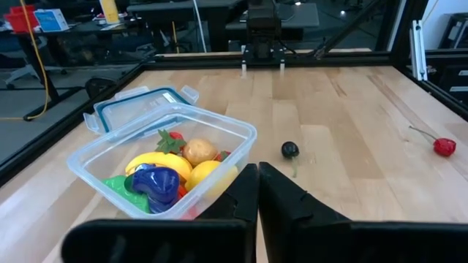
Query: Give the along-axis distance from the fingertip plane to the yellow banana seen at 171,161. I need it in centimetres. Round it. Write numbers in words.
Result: eighteen centimetres
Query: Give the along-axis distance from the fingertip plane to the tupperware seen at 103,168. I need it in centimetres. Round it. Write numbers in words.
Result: twenty-one centimetres
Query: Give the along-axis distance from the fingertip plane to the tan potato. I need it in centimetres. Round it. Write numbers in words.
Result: nineteen centimetres
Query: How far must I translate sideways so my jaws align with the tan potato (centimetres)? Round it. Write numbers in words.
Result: six centimetres to the left
